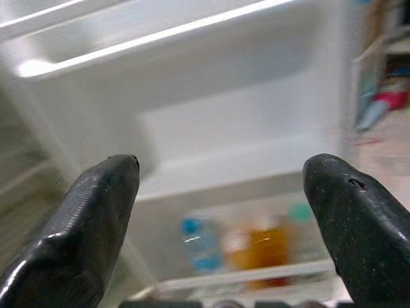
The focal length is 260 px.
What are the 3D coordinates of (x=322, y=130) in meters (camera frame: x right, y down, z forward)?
(0.159, -0.030, 0.355)

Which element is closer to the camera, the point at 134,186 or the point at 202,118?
the point at 134,186

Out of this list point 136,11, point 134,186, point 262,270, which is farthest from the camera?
point 262,270

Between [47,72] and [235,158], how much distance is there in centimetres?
27.2

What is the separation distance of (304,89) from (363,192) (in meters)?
0.315

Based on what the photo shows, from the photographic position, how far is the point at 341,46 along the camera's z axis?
10.60 inches

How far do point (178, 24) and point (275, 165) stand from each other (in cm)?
22.7

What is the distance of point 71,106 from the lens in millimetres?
344

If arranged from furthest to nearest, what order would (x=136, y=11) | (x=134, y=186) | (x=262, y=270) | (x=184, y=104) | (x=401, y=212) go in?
(x=262, y=270) → (x=184, y=104) → (x=136, y=11) → (x=134, y=186) → (x=401, y=212)

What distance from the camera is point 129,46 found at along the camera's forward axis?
276 mm

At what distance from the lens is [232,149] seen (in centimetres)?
42.1

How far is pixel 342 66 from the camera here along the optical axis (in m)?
0.278

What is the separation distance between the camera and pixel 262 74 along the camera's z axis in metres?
0.350

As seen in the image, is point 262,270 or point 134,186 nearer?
point 134,186

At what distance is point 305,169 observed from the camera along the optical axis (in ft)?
0.349

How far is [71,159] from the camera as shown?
36.2 centimetres

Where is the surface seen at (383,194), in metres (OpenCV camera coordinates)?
(0.046, 0.011, 0.067)

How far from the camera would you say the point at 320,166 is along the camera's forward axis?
0.092 m

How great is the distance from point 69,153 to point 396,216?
1.189 feet

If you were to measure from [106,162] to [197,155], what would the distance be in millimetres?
347

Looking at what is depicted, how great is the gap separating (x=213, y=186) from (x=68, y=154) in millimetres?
207

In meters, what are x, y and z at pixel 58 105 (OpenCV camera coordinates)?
(-0.186, -0.059, 0.329)
